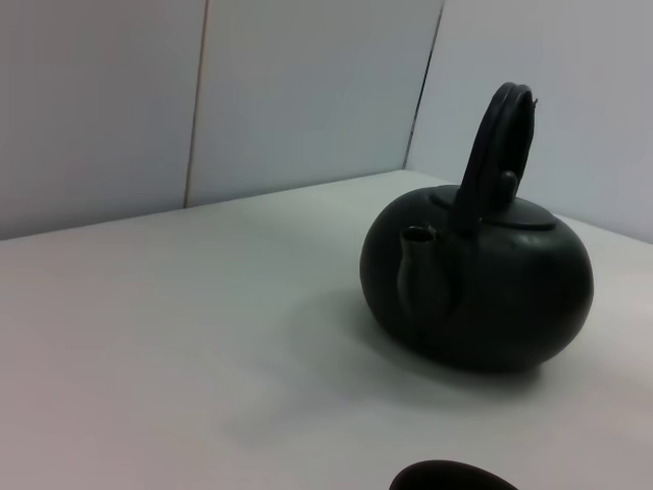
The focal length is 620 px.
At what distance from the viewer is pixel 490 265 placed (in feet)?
1.063

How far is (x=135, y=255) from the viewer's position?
16.78 inches

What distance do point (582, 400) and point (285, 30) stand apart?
15.64 inches

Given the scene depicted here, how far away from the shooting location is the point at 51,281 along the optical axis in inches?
14.64

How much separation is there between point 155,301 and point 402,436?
0.167 metres

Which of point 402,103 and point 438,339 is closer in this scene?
point 438,339

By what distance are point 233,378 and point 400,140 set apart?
577 mm

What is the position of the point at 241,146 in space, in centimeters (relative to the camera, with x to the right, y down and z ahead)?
(-7.2, -9.3, 57.5)

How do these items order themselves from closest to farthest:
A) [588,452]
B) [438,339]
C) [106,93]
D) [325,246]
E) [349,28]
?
[588,452] < [438,339] < [106,93] < [325,246] < [349,28]

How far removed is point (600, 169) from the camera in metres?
0.734

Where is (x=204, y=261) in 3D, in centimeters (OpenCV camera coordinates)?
(-8.1, 1.0, 43.8)

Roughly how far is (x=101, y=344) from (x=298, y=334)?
0.108 meters

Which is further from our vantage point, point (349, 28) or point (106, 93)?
point (349, 28)

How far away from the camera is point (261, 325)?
0.366 meters

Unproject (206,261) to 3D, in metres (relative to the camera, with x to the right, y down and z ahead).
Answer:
(-0.080, 0.010, 0.438)

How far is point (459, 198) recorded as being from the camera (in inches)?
13.13

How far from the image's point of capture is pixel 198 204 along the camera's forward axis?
558mm

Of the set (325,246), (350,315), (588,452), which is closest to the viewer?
(588,452)

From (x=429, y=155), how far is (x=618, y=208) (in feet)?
0.801

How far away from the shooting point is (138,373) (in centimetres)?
30.0

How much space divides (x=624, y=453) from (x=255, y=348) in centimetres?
19.4

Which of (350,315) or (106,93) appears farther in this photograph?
(106,93)

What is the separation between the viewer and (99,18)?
0.417 meters
